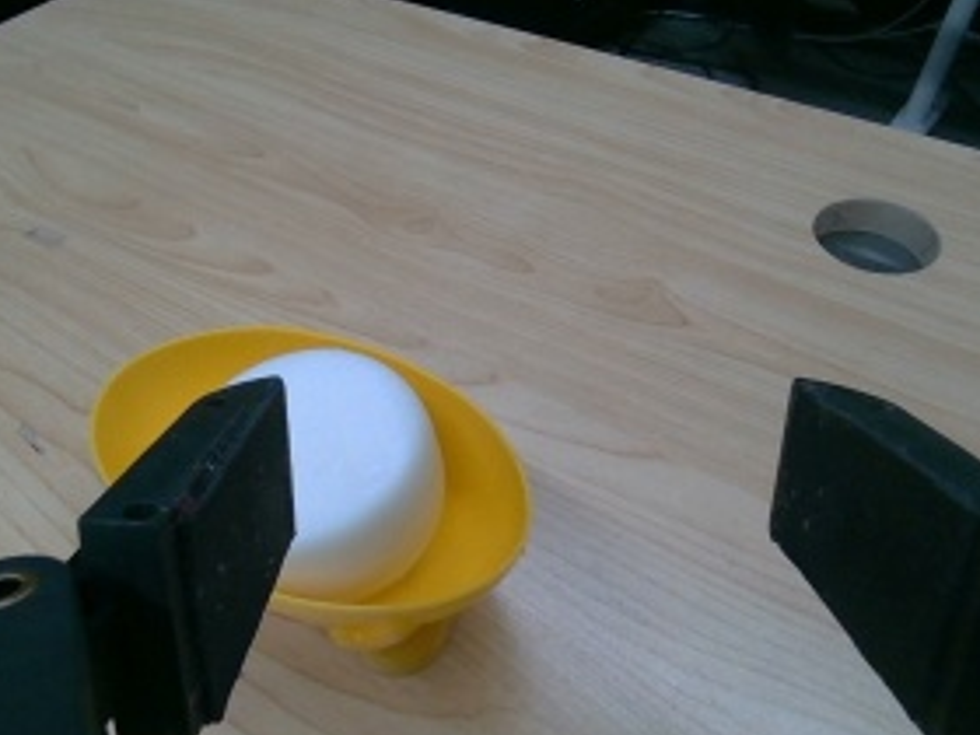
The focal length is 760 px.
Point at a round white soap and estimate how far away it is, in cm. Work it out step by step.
Position in the image: (365, 456)
Edge pixels: (320, 350), (377, 588)
Span in pixels = √((377 - 320)² + (588 - 350)²) = 245 px
Actual span ≈ 6.4 cm
Depth = focal length · actual span / span in pixels = 760 · 6.4 / 245 = 19.9 cm
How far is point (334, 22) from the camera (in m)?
0.474
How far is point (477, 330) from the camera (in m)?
0.296
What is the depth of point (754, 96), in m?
0.392
